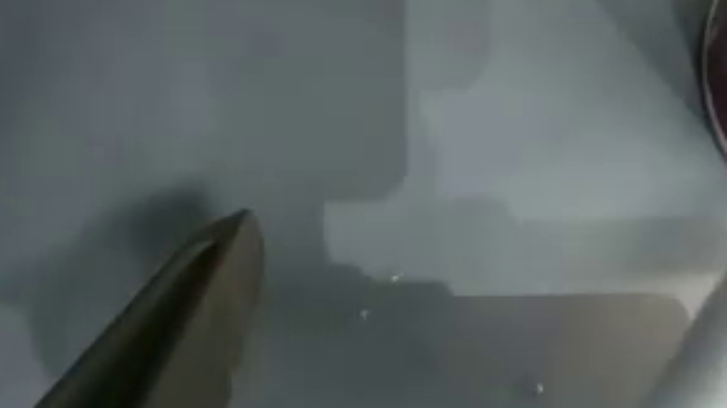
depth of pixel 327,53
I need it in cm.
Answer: 16.9cm
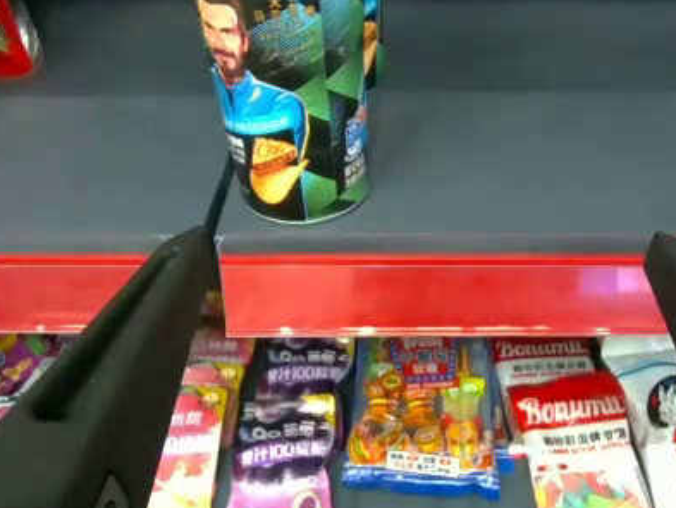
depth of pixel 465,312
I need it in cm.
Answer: 26.7cm
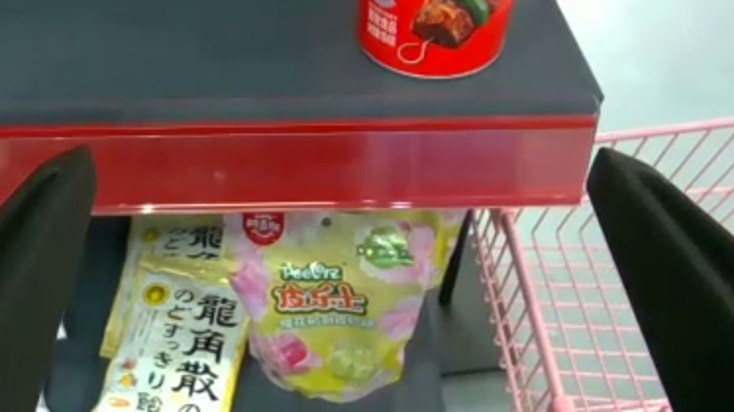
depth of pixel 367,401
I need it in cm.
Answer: 61.8cm
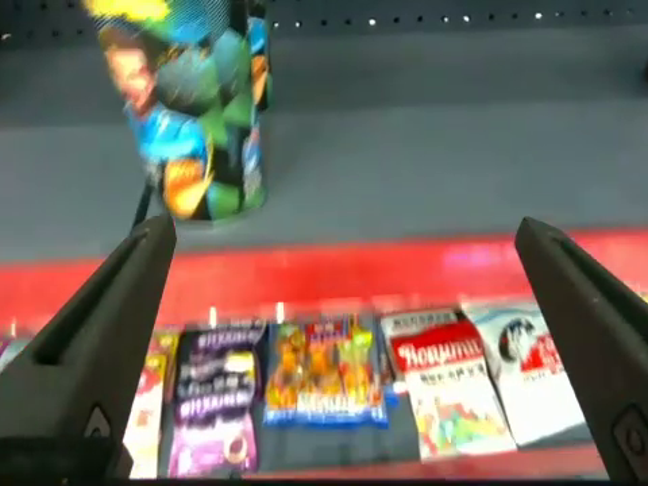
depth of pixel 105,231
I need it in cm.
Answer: 25.9cm
